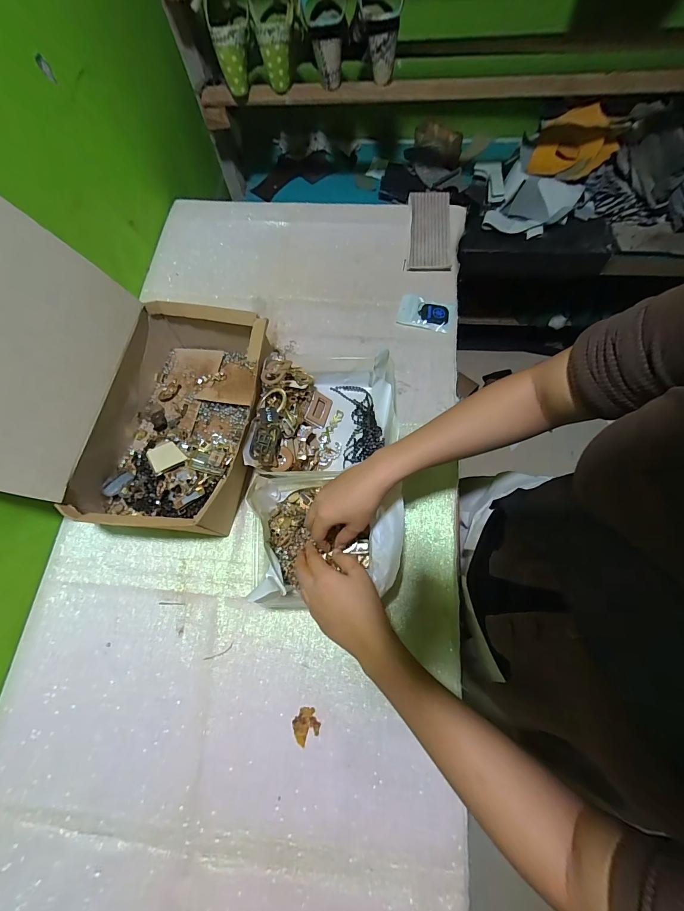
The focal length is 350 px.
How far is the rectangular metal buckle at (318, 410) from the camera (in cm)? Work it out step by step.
Edges: (324, 394), (312, 426)
Real size ≈ 5.6 cm
Size in pixels = √((324 - 312)² + (426 - 394)²) = 34 px
Depth = focal length × real size / size in pixels = 350 × 5.6 / 34 = 57.6 cm
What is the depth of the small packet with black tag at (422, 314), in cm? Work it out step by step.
Edges: (399, 307), (455, 320)
Real size ≈ 10.6 cm
Size in pixels = √((455 - 399)² + (320 - 307)²) = 57 px
Depth = focal length × real size / size in pixels = 350 × 10.6 / 57 = 65.1 cm
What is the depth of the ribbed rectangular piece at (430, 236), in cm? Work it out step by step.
Edges: (430, 191), (429, 271)
Real size ≈ 15.7 cm
Size in pixels = √((430 - 429)² + (271 - 191)²) = 80 px
Depth = focal length × real size / size in pixels = 350 × 15.7 / 80 = 68.7 cm
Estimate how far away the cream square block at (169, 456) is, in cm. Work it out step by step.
Edges: (149, 465), (180, 450)
Real size ≈ 5.1 cm
Size in pixels = √((180 - 149)² + (465 - 450)²) = 34 px
Depth = focal length × real size / size in pixels = 350 × 5.1 / 34 = 52.5 cm
